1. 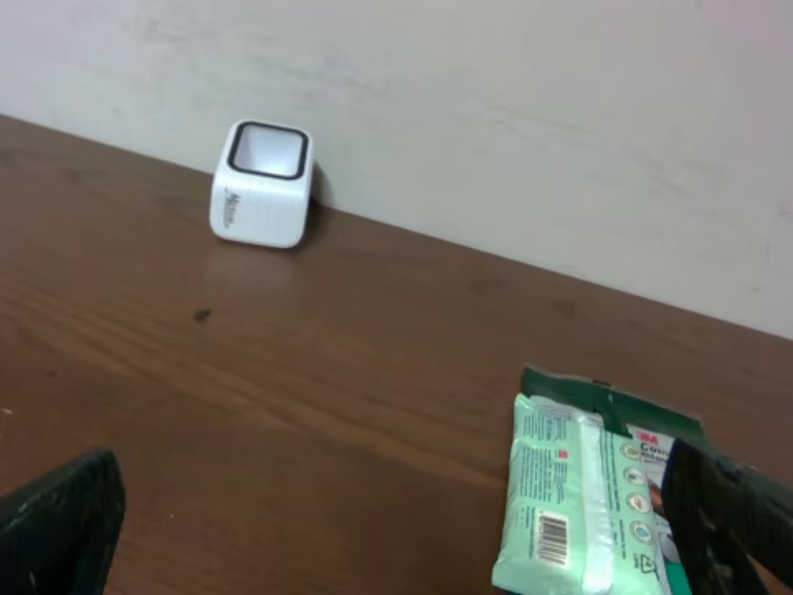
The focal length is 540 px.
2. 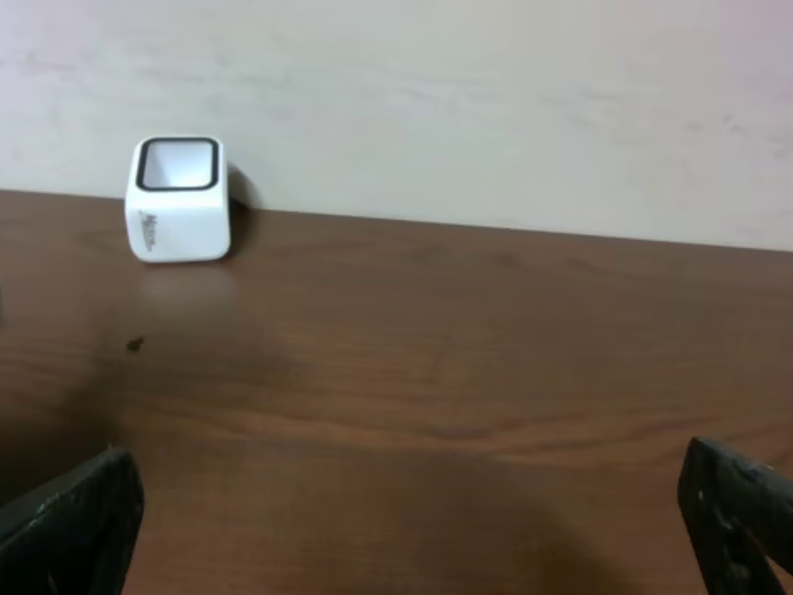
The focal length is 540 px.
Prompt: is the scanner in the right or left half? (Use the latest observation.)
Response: left

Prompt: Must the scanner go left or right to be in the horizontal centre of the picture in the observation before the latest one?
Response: right

